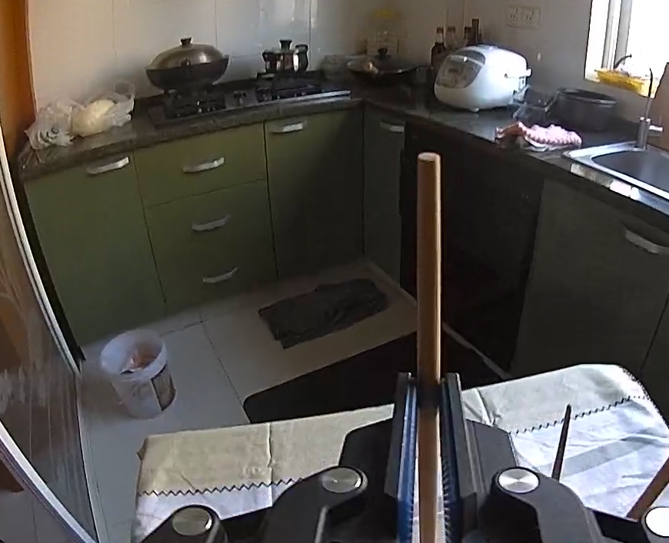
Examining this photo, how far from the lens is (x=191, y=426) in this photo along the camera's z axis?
1.450 metres

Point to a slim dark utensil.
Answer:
[562, 443]

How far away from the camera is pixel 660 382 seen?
2.881 feet

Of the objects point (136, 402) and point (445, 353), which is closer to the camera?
point (136, 402)

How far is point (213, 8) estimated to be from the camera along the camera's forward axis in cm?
180.7

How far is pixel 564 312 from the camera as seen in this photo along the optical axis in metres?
1.127

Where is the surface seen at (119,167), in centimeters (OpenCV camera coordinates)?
(-73.5, -34.2, 145.3)

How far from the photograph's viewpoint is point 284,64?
1.809m

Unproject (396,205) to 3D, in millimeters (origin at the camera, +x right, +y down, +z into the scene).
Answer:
(229, -249, 1756)

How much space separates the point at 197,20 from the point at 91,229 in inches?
39.45

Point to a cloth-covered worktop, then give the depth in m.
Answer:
(244, 455), 0.484 m

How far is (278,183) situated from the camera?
5.793 feet

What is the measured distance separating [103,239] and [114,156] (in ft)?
0.971

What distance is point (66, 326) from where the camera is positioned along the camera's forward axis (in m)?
1.593

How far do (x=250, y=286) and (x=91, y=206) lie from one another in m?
0.734

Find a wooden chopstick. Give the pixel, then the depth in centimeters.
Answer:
(428,309), 13.0 centimeters

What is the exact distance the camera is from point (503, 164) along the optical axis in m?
1.182

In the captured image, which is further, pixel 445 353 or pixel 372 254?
pixel 372 254

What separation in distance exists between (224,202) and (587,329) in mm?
1284

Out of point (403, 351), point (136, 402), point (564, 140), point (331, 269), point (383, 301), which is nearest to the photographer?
point (564, 140)
